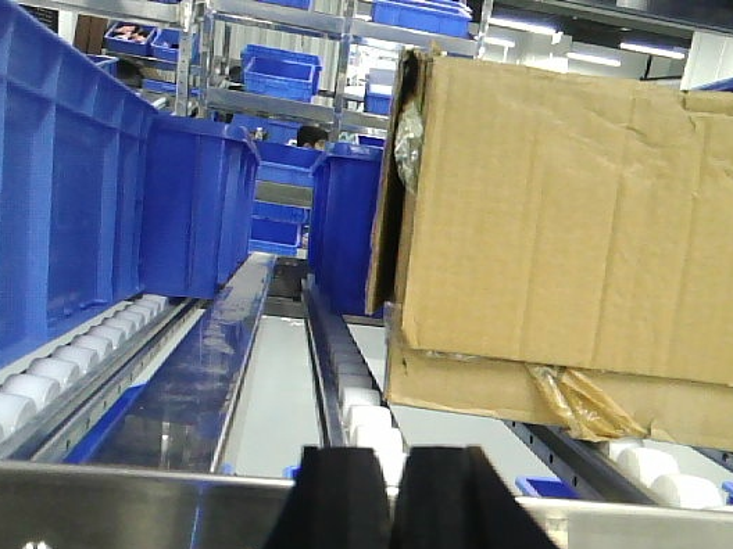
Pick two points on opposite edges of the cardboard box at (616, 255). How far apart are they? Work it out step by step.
True size ≈ 19.4 cm
Endpoints: (597, 439), (636, 82)
Size in pixels = √((636 − 597)² + (439 − 82)²) = 359 px
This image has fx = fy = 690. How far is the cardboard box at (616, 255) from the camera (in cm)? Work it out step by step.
Distance from the camera = focal length × true size / size in pixels = 690 × 19.4 / 359 = 37.3 cm
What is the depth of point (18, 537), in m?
0.188
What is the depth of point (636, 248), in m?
0.369
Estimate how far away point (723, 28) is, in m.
1.033
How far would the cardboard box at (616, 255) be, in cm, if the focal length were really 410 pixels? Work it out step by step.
Distance from the camera = focal length × true size / size in pixels = 410 × 19.4 / 359 = 22.2 cm
